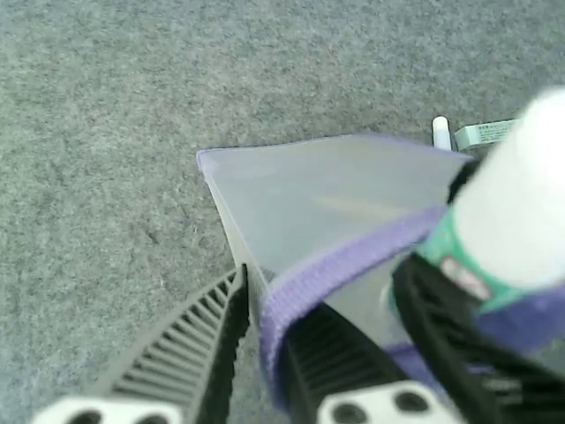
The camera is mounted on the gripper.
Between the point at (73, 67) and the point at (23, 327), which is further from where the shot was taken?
the point at (73, 67)
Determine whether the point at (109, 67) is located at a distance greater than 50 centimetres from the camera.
no
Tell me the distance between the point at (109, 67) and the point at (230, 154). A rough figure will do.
11 centimetres
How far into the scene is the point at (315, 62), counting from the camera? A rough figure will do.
32 centimetres
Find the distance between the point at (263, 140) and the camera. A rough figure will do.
30 centimetres
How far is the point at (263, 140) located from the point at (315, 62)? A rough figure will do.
8 centimetres
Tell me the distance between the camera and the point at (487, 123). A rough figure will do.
33 centimetres
